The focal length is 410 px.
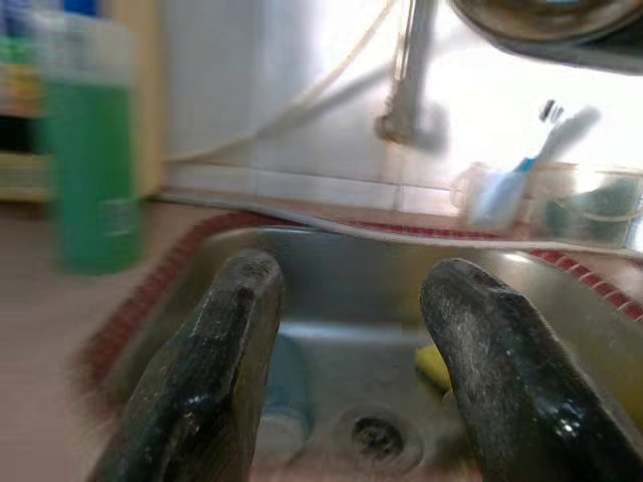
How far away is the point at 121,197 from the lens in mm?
272

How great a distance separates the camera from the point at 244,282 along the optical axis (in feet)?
0.255

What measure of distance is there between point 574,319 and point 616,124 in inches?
11.30

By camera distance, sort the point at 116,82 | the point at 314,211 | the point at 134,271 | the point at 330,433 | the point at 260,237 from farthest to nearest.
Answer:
the point at 314,211
the point at 260,237
the point at 330,433
the point at 134,271
the point at 116,82

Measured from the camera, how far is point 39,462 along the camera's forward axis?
15.3cm

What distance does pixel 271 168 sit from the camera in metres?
0.521

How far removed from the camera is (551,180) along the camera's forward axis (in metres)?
0.459

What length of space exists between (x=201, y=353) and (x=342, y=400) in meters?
0.405

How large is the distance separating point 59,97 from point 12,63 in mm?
105

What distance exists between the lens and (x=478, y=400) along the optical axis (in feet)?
0.245

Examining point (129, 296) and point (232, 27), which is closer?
point (129, 296)

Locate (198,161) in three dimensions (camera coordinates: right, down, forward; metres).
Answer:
(-0.159, -0.098, 0.507)

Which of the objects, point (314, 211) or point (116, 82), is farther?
point (314, 211)

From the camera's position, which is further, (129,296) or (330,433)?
(330,433)

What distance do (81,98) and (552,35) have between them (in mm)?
461

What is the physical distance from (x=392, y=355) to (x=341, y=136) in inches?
11.08

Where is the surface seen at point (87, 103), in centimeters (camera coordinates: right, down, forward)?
(-14.2, -8.1, 24.1)

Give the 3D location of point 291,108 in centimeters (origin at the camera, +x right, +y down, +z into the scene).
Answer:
(-4.1, -16.0, 49.6)

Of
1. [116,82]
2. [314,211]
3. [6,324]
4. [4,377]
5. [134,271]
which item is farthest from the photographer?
[314,211]

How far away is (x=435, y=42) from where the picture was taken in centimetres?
47.9

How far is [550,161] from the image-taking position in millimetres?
542

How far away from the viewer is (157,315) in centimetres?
27.2

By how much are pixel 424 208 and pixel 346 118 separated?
0.161 m
